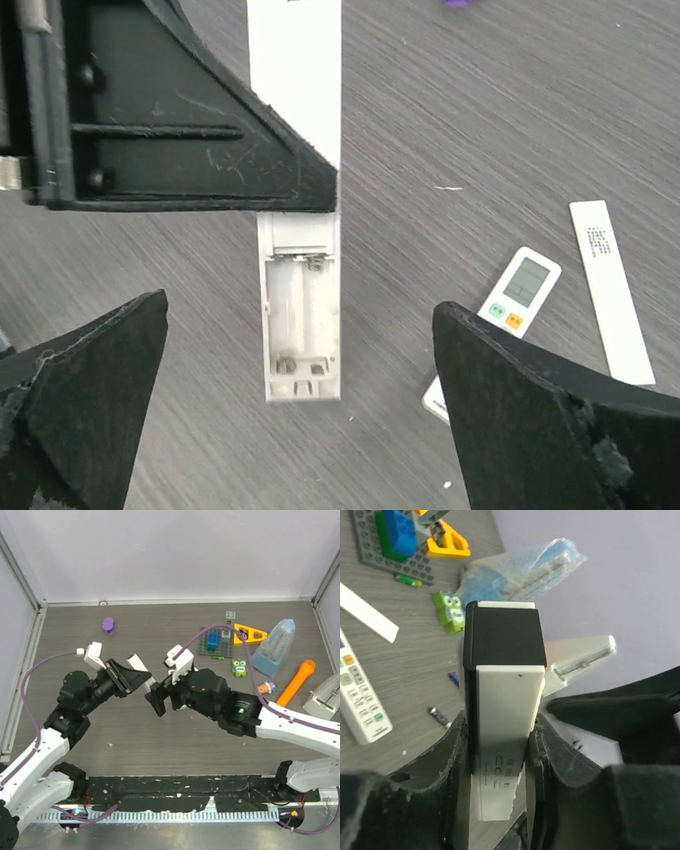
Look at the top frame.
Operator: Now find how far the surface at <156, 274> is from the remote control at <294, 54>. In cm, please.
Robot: 31.3 centimetres
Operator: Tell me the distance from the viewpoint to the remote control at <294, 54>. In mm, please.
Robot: 151 millimetres
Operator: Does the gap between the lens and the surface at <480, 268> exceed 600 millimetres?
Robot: no
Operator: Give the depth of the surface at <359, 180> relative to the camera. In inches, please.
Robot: 17.3 inches
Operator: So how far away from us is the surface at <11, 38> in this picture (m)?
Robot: 0.125 metres
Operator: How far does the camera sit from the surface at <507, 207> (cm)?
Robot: 42.4 centimetres
